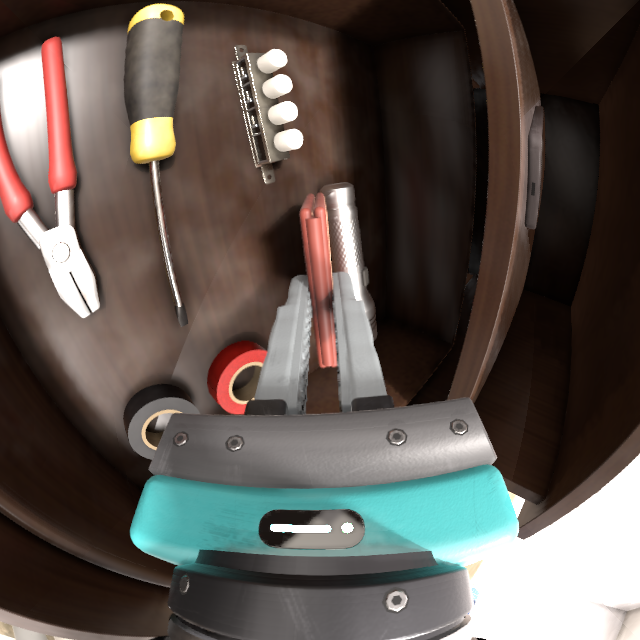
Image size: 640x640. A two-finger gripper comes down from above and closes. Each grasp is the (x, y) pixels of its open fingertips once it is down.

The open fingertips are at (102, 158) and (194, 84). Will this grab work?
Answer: Yes

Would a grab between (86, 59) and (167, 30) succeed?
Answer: No

